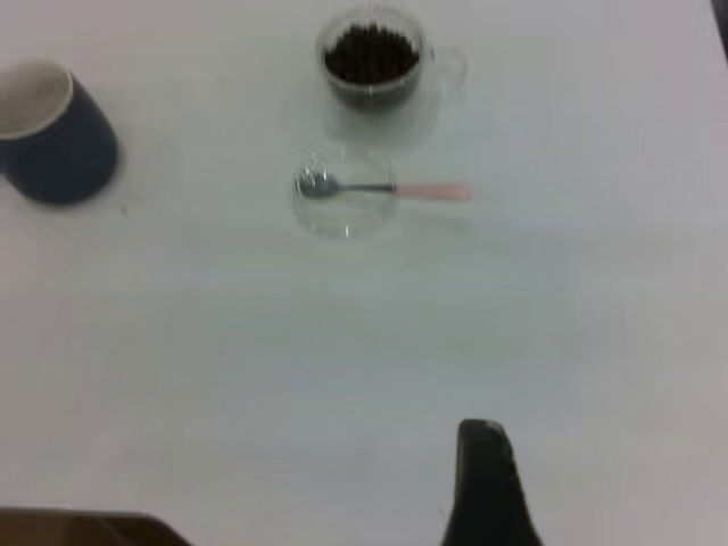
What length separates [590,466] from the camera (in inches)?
17.78

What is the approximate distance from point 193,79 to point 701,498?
0.53 meters

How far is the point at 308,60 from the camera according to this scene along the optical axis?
25.20 inches

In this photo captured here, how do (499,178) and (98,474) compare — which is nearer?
(98,474)

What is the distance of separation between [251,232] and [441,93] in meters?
0.21

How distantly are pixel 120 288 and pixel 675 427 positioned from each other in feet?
1.35

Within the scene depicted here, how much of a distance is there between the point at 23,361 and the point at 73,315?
4.7cm

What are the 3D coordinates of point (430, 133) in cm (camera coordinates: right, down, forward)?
(6.2, -12.4, 59.0)

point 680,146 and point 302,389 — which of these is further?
point 680,146

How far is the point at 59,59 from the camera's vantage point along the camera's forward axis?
66.4 cm

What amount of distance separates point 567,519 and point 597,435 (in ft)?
0.20

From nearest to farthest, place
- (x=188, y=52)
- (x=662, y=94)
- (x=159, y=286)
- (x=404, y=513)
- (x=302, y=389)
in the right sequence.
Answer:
1. (x=404, y=513)
2. (x=302, y=389)
3. (x=159, y=286)
4. (x=662, y=94)
5. (x=188, y=52)

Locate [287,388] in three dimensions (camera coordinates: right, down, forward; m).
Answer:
(-0.050, 0.078, 0.492)

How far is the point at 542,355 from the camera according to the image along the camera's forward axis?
489 mm

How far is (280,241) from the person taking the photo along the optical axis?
0.55 meters

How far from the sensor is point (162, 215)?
570 millimetres

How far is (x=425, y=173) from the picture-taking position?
57.0cm

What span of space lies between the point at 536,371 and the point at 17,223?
16.95 inches

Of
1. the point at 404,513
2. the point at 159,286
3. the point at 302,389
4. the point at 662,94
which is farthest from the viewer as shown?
the point at 662,94

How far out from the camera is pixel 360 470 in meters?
0.46

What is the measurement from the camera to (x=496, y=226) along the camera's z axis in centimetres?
54.2

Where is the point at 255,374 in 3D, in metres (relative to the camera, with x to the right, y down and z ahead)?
(-0.074, 0.069, 0.498)

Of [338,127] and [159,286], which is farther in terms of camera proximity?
[338,127]
